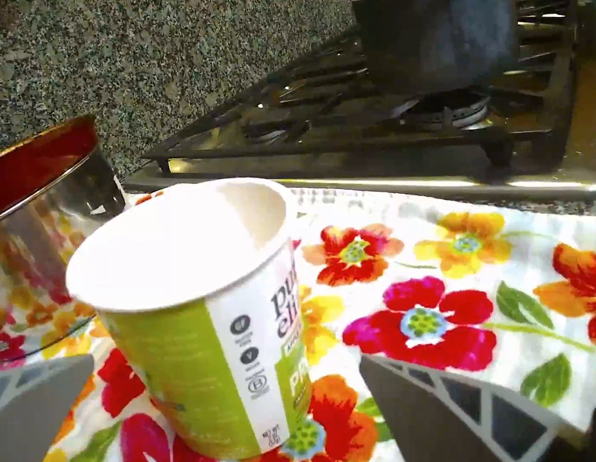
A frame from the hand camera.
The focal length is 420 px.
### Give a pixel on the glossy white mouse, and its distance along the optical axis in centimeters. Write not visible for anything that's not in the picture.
not visible

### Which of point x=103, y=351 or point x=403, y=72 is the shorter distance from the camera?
point x=103, y=351

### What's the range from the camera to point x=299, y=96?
59 centimeters

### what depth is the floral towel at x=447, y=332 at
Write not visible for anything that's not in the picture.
20 centimeters

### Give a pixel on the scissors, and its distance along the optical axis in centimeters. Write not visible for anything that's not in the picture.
not visible

